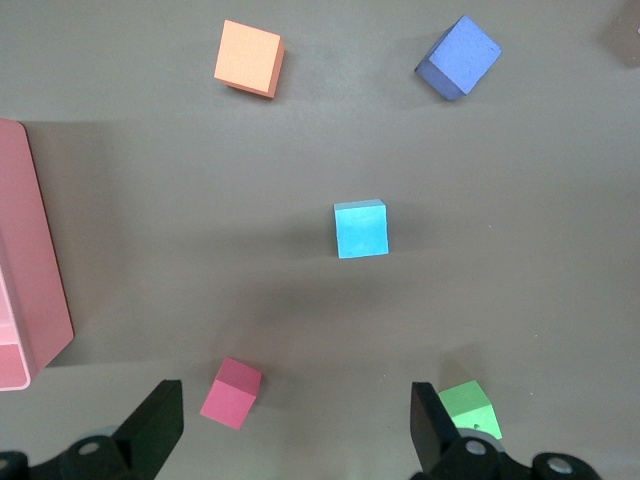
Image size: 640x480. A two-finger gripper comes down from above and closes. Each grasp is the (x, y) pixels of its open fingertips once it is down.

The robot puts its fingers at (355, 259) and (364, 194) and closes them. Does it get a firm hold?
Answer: Yes

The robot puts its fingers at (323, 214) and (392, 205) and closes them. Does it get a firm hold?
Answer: Yes

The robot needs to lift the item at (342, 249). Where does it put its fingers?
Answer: [[327, 230], [390, 224]]

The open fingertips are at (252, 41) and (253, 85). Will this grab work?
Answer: No

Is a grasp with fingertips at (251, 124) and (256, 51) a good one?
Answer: No

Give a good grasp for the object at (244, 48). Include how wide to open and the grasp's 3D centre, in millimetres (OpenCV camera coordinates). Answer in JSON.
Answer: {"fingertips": [[216, 53], [286, 73]], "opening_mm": 81, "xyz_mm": [-82, -206, 439]}

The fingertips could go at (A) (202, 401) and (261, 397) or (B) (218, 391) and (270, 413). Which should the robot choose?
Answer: A

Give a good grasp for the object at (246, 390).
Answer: [[206, 380], [258, 402]]

